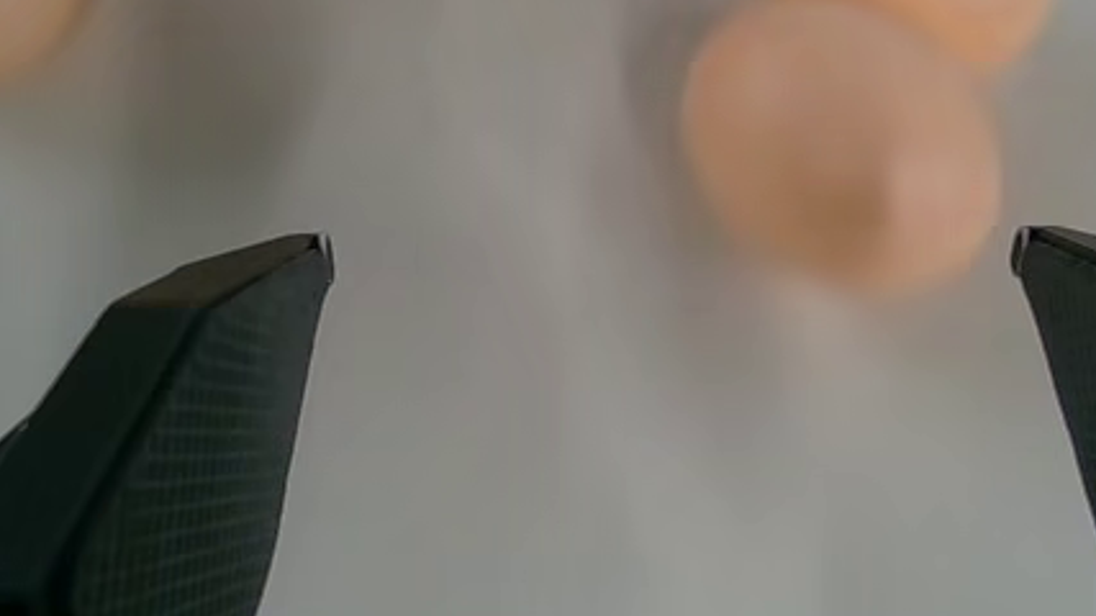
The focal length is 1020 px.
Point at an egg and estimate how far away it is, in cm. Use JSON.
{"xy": [843, 152], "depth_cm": 14.0}
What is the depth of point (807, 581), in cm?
14.1
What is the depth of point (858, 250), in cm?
14.1
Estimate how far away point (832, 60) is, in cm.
14.4
